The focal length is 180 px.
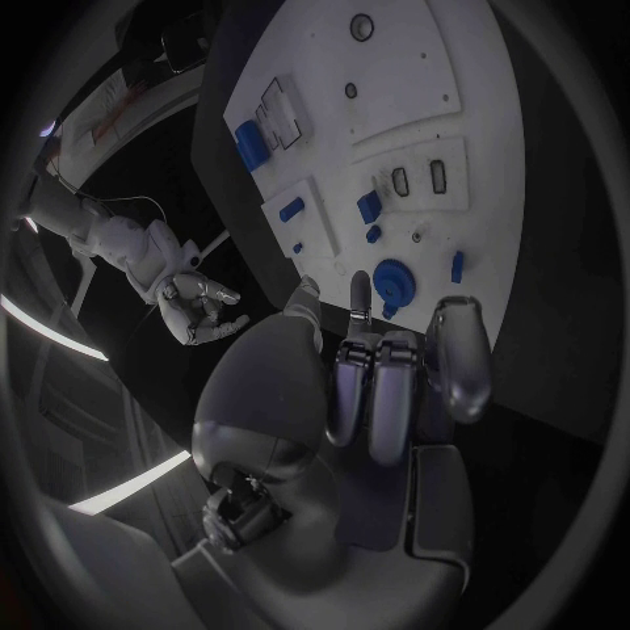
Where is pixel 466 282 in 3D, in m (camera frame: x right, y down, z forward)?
(0.163, -0.029, 0.153)

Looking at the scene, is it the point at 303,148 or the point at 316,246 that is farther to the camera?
the point at 316,246

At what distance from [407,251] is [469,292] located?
0.270 ft

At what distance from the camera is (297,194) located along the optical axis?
0.23m

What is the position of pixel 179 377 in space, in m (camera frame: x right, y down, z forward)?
(-0.852, 0.305, 0.876)

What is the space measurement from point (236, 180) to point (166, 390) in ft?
3.54

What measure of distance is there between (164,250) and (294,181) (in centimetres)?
26.1

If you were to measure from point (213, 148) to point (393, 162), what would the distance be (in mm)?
421

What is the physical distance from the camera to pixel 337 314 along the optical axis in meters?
0.39

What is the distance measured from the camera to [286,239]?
319 mm

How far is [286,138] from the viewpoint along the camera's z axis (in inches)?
6.79

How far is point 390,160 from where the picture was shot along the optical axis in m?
0.13

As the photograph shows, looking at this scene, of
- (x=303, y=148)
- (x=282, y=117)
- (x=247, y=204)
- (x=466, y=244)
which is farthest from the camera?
(x=247, y=204)

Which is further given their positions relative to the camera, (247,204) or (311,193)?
(247,204)

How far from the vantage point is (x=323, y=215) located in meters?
0.23

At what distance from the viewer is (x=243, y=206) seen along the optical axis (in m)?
0.39

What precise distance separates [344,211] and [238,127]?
0.619 ft

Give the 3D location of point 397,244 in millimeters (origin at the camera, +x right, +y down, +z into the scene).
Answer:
(94, -68, 194)

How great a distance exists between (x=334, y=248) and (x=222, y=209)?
0.43 metres

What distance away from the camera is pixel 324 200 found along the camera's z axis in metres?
0.22

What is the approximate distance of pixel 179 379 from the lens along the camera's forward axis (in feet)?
2.86

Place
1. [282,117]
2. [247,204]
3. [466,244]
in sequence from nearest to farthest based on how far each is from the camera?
[466,244] < [282,117] < [247,204]

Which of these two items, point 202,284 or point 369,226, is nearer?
point 369,226
